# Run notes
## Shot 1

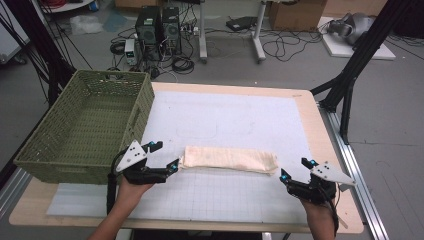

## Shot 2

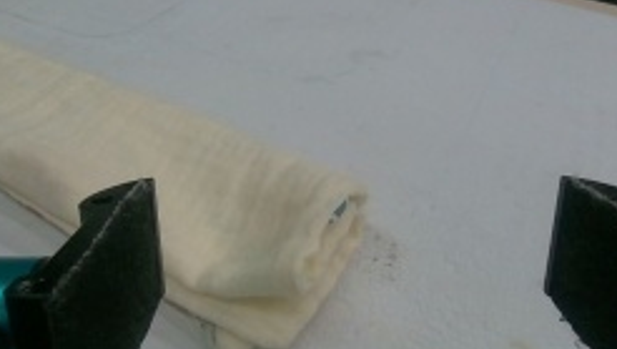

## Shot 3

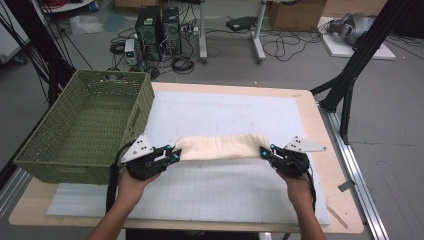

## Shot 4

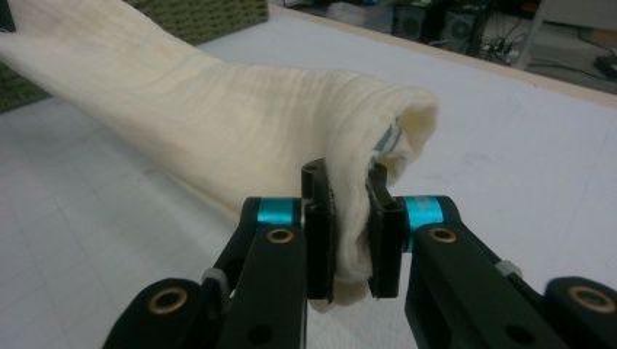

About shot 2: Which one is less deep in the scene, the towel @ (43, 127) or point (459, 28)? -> towel @ (43, 127)
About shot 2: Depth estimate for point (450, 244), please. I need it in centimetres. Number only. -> 21.8
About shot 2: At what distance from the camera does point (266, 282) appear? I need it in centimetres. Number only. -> 15.9
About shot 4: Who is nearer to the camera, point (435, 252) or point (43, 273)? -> point (435, 252)
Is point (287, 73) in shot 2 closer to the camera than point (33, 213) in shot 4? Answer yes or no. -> no
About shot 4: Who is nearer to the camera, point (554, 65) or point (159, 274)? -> point (159, 274)
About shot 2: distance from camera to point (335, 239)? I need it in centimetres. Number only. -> 17.2
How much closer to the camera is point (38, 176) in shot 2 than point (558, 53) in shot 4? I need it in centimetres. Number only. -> 170.6
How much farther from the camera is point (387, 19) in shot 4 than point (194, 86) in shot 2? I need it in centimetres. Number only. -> 218.6
